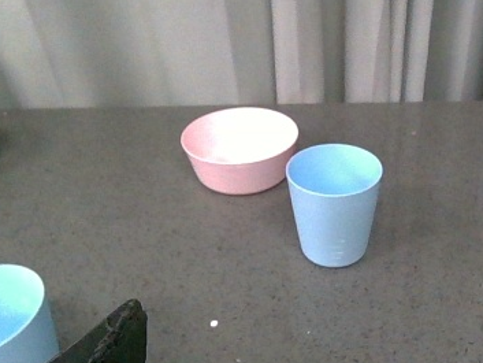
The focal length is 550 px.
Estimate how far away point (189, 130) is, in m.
0.571
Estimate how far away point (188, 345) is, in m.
0.387
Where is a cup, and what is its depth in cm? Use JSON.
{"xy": [334, 180], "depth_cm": 47.4}
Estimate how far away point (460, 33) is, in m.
0.698
